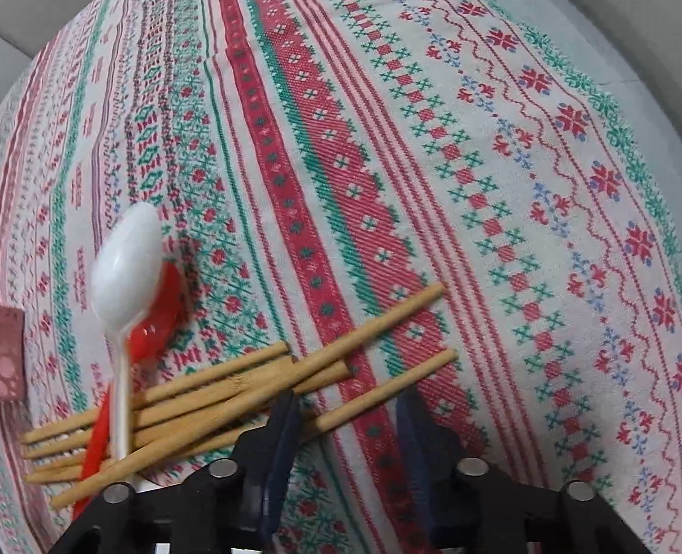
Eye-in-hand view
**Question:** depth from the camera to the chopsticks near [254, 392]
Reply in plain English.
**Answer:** The depth is 4.4 in.

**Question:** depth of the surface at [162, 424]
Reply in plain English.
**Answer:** The depth is 4.5 in.

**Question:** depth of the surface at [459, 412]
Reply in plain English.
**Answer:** The depth is 4.1 in.

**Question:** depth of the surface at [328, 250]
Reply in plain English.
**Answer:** The depth is 4.9 in.

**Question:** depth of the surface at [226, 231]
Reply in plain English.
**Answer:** The depth is 5.3 in.

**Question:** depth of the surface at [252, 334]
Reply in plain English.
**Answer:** The depth is 4.9 in.

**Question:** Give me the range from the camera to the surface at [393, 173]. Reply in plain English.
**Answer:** Close to 4.8 in.

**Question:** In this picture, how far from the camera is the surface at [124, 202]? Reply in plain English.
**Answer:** Somewhere near 6.1 in.

